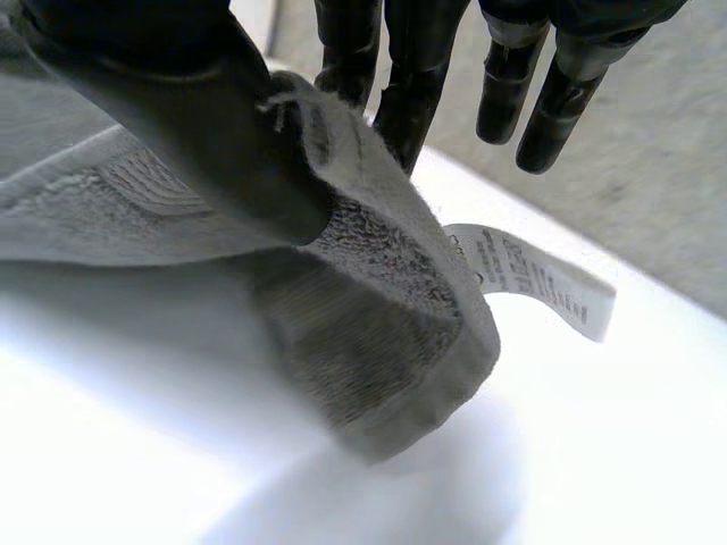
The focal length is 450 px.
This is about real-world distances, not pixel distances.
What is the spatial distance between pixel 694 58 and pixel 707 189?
0.493ft

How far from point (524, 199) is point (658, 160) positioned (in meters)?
0.178

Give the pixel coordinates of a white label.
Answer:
(534, 283)

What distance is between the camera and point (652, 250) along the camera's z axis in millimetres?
575

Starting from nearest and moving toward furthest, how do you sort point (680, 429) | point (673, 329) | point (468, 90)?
1. point (680, 429)
2. point (673, 329)
3. point (468, 90)

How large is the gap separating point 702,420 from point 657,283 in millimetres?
235

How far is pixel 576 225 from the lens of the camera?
63.5 cm

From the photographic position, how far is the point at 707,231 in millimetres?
533

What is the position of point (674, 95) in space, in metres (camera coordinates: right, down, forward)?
(0.375, -0.206, 0.528)

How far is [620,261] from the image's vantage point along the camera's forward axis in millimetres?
597

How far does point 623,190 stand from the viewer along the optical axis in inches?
23.06

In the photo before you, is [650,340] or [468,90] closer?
[650,340]

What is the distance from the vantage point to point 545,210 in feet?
2.164

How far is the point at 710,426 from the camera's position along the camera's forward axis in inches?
15.04

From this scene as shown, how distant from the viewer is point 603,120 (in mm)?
585

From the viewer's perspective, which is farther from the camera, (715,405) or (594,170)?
(594,170)

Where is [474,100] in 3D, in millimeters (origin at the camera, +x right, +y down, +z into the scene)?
(181, -265, 703)

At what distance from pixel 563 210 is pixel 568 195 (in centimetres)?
2.2
